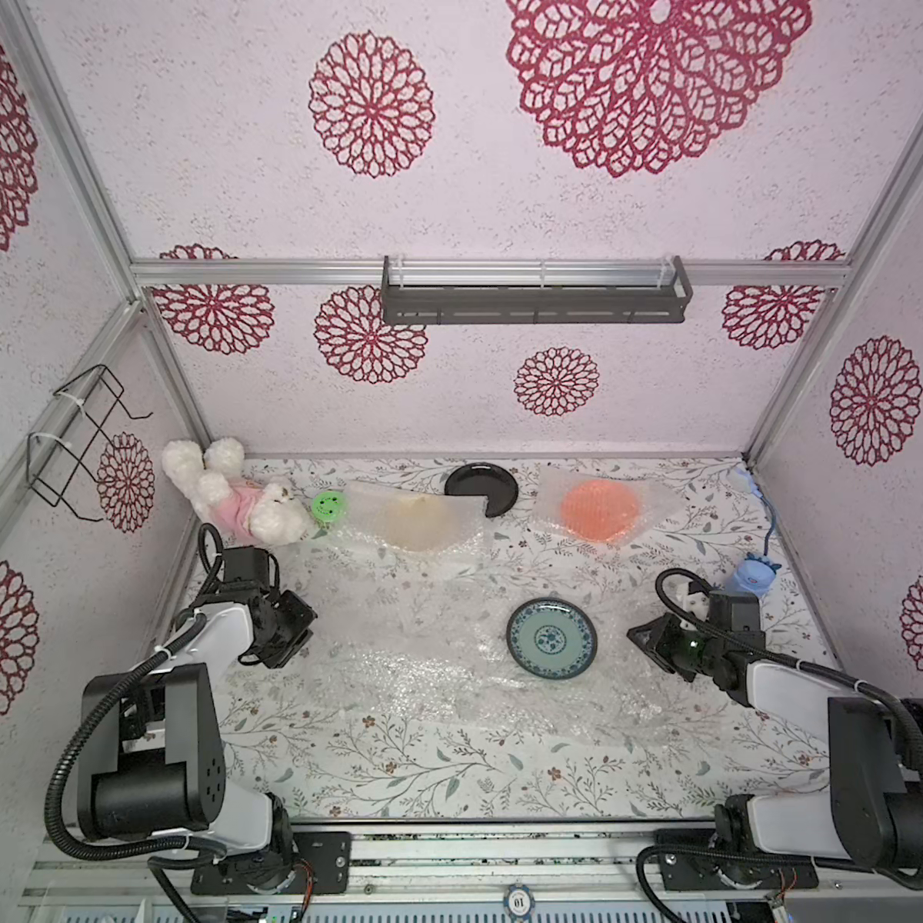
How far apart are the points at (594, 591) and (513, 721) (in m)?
0.290
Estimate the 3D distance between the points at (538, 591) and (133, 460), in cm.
74.3
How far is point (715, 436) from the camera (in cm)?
124.8
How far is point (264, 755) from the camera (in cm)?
84.5
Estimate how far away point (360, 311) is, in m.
1.015
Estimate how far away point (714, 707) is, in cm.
88.9
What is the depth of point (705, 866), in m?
0.749
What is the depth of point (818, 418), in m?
1.077
